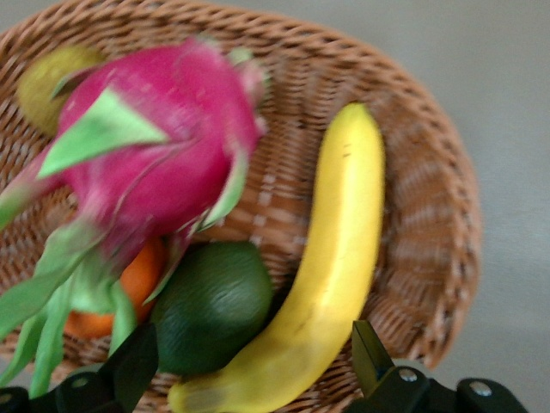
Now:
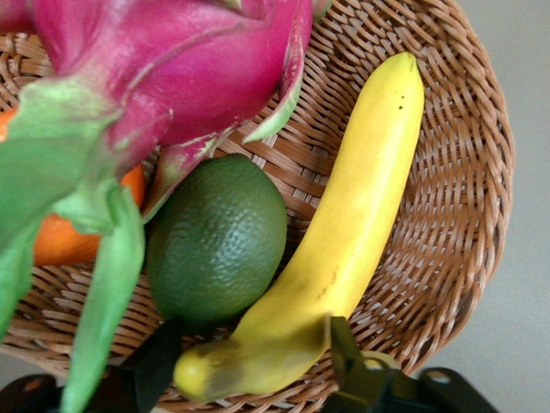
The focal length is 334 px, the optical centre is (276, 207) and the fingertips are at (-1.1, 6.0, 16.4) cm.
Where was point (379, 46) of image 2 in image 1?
[334, 99]
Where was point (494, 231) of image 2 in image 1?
[462, 242]
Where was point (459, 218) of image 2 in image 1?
[433, 236]
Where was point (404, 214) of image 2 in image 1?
[397, 237]
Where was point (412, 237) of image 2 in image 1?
[404, 257]
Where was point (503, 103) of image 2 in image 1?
[446, 125]
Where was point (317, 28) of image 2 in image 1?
[282, 100]
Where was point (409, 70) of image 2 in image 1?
[350, 120]
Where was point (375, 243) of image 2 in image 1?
[350, 276]
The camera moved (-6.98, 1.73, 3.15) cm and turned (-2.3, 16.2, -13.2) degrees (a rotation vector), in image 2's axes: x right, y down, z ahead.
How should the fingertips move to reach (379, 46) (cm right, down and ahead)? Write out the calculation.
Same point in image 1: (334, 99)
Lens distortion: small
With the camera's turn undone = (334, 99) rotated by (2.3, -16.2, 13.2) degrees = (264, 92)
Shift in x = 264 − 379 = -115 px
Pixels from centre = 264 − 276 = -12 px
Depth = (focal length × move right − pixels from centre × move ahead) / shift = (334 × (-6.98) − (-12) × 3.15) / (-115) = (-2331.32 − (-37.8)) / (-115) = -2293.52 / (-115) = 19.9 cm
Right of the camera = (x − centre x) × depth / focal length = (379 − 276) × 19.9 / 334 = 6.1 cm
Down from the camera = (y − centre y) × depth / focal length = (46 − 207) × 19.9 / 334 = -9.6 cm
Offset = (right, down, depth) − fingertips = (6.1, -9.6, 19.9) − (-1.1, 6.0, 16.4) = (7.2, -15.6, 3.5) cm
Between the fingers? no
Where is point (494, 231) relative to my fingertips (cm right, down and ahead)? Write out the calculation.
Same point in image 1: (462, 242)
Lens distortion: small
With the camera's turn undone = (462, 242) rotated by (2.3, -16.2, 13.2) degrees = (343, 253)
Shift in x = 343 − 494 = -151 px
Pixels from centre = 343 − 276 = 67 px
Depth = (focal length × move right − pixels from centre × move ahead) / shift = (334 × (-6.98) − 67 × 3.15) / (-151) = (-2331.32 − 211.05) / (-151) = -2542.37 / (-151) = 16.8 cm
Right of the camera = (x − centre x) × depth / focal length = (494 − 276) × 16.8 / 334 = 11.0 cm
Down from the camera = (y − centre y) × depth / focal length = (231 − 207) × 16.8 / 334 = 1.2 cm
Offset = (right, down, depth) − fingertips = (11.0, 1.2, 16.8) − (-1.1, 6.0, 16.4) = (12.1, -4.8, 0.4) cm
Between the fingers? no
